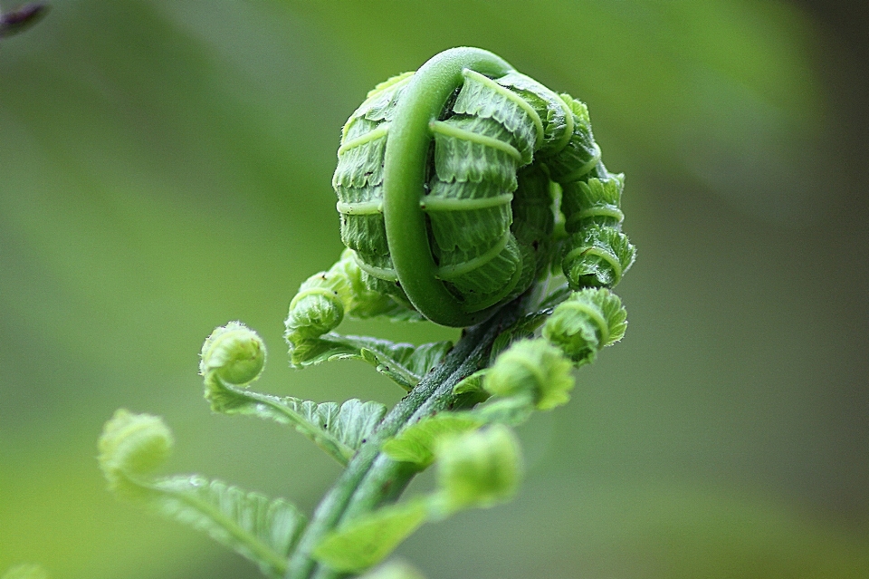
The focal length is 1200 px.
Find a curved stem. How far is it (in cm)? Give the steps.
Position in the image: (413, 180)
Edge pixels: (415, 305), (437, 55)
Span in the image = sqrt((437 - 415)**2 + (305 - 55)**2) = 251 px
True span ~ 2.6 cm
Depth = focal length * true span / span in the image = 1200 * 2.6 / 251 = 12.4 cm
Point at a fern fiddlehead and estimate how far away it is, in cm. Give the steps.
Position in the image: (473, 189)
Edge pixels: (340, 157), (620, 222)
Span in the image = sqrt((620 - 340)**2 + (222 - 157)**2) = 287 px
True span ~ 3.1 cm
Depth = focal length * true span / span in the image = 1200 * 3.1 / 287 = 13.0 cm
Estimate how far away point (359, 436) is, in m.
0.129
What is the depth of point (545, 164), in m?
0.139
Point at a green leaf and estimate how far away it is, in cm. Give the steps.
Position in the image: (305, 417)
Edge pixels: (205, 393), (372, 431)
Span in the image = sqrt((372 - 205)**2 + (431 - 393)**2) = 171 px
True span ~ 1.8 cm
Depth = focal length * true span / span in the image = 1200 * 1.8 / 171 = 12.6 cm
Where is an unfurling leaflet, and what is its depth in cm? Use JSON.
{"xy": [233, 354], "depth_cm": 12.5}
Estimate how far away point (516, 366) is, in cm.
11.0
